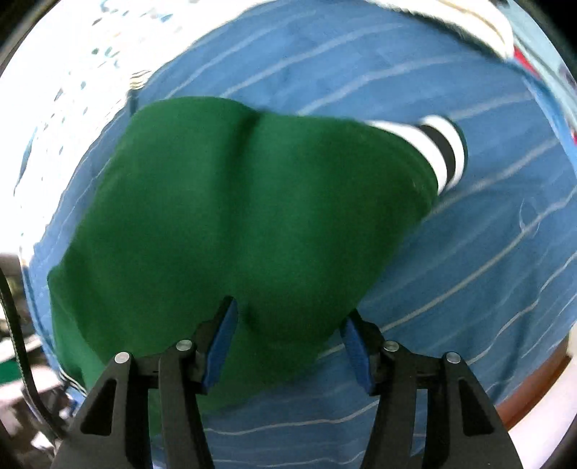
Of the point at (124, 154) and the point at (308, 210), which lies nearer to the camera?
the point at (308, 210)
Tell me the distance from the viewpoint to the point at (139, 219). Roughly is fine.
~128 mm
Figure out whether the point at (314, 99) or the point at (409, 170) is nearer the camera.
the point at (409, 170)
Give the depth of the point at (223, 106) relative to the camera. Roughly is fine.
~128 mm
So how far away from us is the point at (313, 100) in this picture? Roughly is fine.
~172 mm
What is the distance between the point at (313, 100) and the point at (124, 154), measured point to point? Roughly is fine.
~170 mm
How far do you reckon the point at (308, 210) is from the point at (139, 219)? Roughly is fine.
~115 mm
